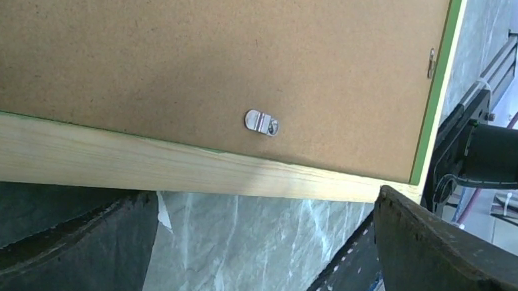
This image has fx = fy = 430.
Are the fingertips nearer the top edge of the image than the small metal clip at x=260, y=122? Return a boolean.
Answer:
False.
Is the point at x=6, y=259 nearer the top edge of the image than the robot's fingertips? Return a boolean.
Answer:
False.
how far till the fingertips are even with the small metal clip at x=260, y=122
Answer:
3.8 centimetres.
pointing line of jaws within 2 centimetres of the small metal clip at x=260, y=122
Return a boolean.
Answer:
True
